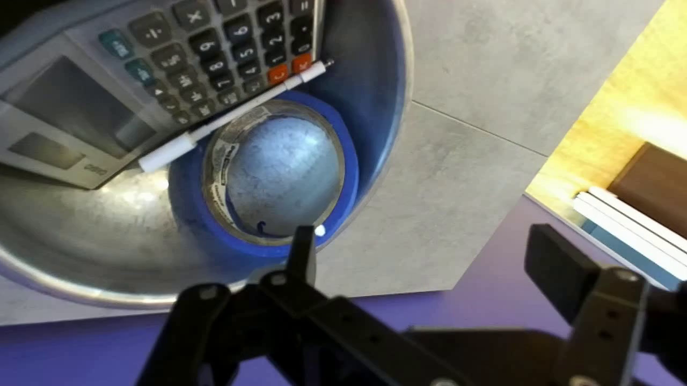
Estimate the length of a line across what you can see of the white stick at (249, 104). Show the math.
True size ≈ 11.4 cm
Opposite edges: (141, 168), (326, 60)
Apparent size = √((326 - 141)² + (168 - 60)²) = 214 px
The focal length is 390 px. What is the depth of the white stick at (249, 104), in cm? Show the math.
Depth = focal length × true size / apparent size = 390 × 11.4 / 214 = 20.8 cm
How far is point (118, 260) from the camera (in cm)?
20.1
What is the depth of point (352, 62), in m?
0.213
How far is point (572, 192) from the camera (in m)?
2.289
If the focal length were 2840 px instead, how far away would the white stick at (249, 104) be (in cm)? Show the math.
Depth = focal length × true size / apparent size = 2840 × 11.4 / 214 = 151.3 cm
